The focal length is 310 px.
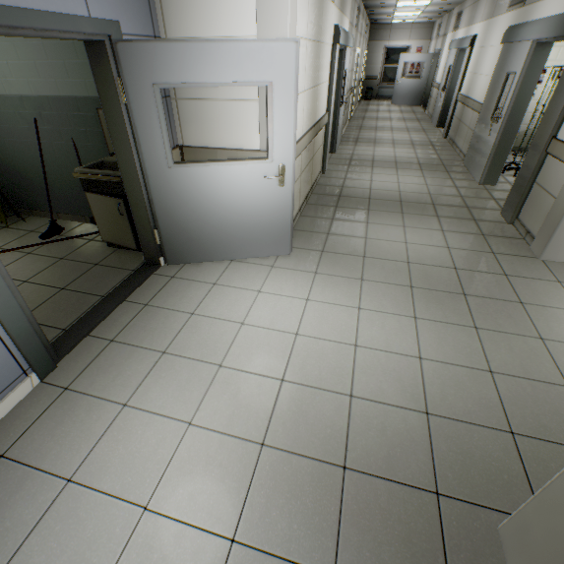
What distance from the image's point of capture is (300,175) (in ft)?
14.6

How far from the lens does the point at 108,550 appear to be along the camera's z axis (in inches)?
58.6

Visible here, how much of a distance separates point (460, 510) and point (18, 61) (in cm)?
567

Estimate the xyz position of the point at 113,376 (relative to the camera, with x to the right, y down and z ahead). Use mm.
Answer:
(-1277, 714, 2327)

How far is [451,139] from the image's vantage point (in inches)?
349

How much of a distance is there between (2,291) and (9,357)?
0.47 metres

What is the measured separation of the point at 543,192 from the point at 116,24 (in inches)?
191

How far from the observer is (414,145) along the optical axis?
874 cm

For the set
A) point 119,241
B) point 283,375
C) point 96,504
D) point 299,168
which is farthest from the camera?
point 299,168

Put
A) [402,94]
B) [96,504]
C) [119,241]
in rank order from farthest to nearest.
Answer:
[402,94] > [119,241] > [96,504]

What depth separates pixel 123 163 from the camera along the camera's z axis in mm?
2978

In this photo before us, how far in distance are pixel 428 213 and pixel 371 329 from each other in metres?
2.97

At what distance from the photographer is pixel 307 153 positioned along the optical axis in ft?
15.5

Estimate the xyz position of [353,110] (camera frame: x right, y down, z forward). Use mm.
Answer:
(3061, -7368, 13775)

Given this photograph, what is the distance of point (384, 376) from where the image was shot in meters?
2.38

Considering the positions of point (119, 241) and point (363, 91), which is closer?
point (119, 241)

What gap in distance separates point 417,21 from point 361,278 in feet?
57.8

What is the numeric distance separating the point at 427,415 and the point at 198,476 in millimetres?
1508

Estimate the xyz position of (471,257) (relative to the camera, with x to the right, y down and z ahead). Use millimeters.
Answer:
(2254, -293, 3844)

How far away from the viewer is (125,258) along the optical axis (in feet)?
12.3

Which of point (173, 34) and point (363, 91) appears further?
point (363, 91)

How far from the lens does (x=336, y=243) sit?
4095 mm

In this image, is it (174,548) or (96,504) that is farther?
(96,504)
